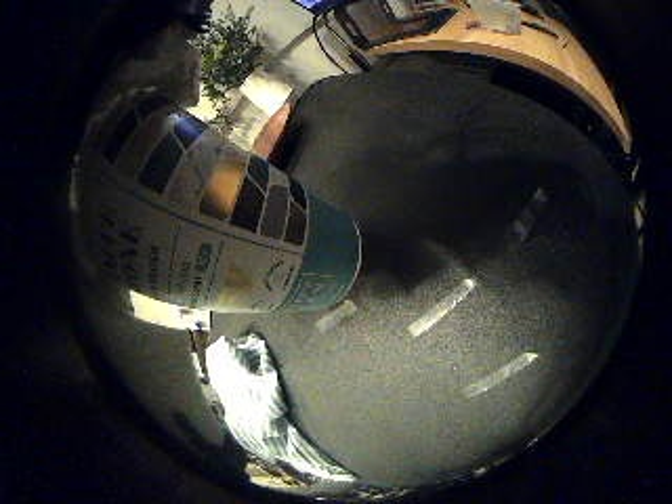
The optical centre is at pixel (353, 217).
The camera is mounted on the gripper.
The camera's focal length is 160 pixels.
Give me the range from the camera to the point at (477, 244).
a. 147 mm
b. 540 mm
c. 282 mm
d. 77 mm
d
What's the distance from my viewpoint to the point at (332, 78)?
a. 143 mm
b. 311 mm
b
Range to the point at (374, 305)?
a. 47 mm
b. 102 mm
b
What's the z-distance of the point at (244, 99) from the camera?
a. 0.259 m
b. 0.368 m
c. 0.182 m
b
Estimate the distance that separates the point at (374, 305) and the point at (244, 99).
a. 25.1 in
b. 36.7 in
a
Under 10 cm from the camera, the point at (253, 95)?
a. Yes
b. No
b
